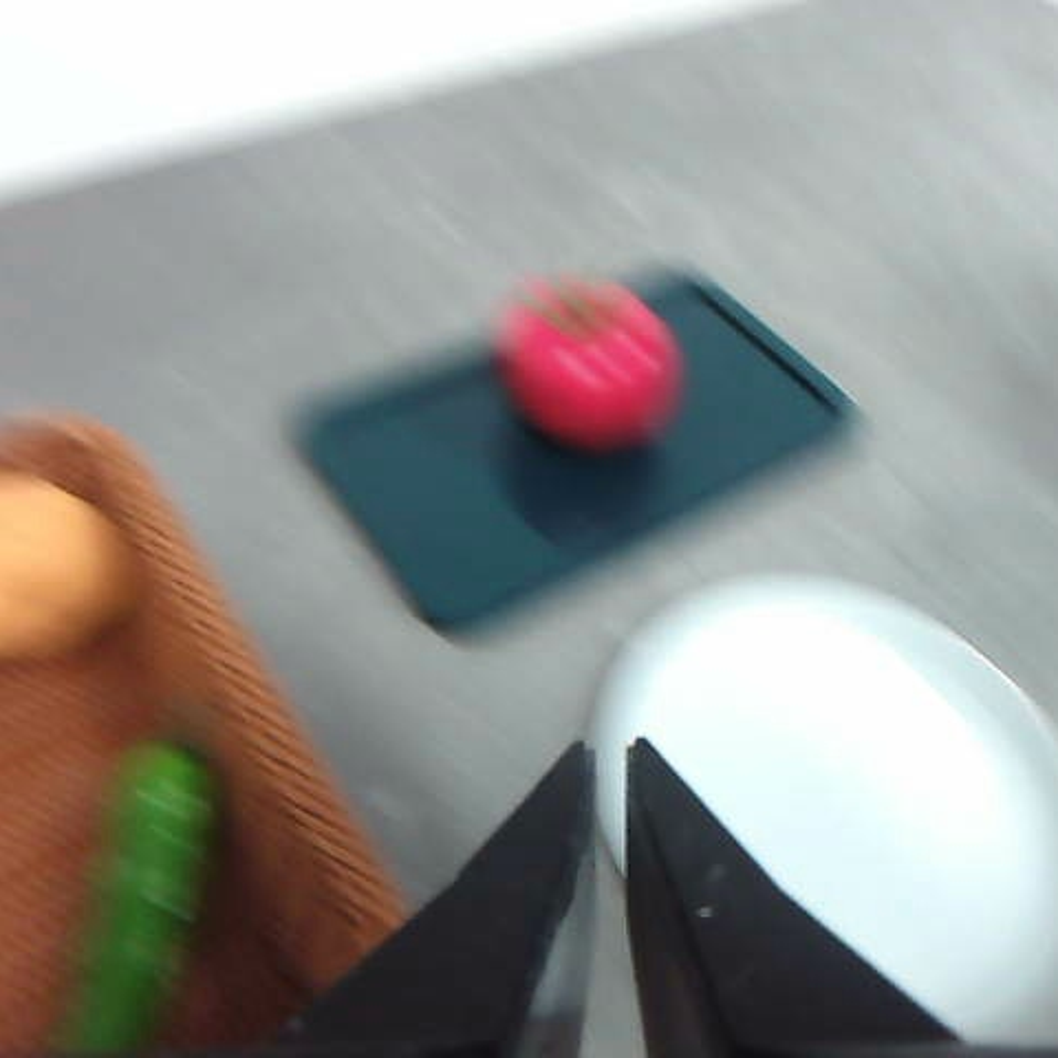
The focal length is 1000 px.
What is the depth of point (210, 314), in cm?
57.2
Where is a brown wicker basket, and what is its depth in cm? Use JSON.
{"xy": [223, 730], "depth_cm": 34.4}
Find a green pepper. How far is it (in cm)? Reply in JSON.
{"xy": [144, 893], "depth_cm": 32.1}
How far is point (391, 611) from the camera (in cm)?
44.4
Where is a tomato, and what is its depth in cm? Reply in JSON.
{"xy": [589, 366], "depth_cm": 47.7}
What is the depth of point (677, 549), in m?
0.481
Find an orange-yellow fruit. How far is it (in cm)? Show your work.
Position in the image: (1, 563)
Opposite edges: (11, 472), (11, 660)
Apparent size = 660 − 472 = 188 px
Actual size ≈ 7.3 cm
Distance = focal length × actual size / apparent size = 1000 × 7.3 / 188 = 38.8 cm
